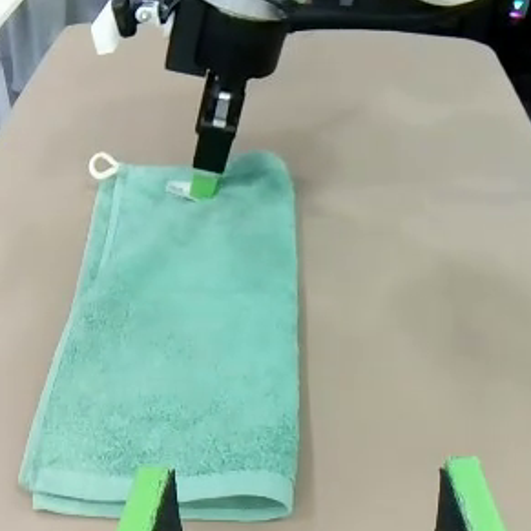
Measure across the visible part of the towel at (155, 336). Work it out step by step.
Real span ~ 17.4 cm
Edge pixels: (62, 336), (296, 336)
Span in pixels = 296 - 62 = 234 px
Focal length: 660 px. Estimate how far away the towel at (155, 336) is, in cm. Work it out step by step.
Distance from the camera = focal length * real span / span in pixels = 660 * 17.4 / 234 = 49.1 cm
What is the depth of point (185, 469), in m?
0.408
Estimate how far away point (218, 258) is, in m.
0.536
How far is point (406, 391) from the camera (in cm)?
46.5
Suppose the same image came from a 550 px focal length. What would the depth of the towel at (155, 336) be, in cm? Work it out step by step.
Distance from the camera = focal length * real span / span in pixels = 550 * 17.4 / 234 = 40.9 cm
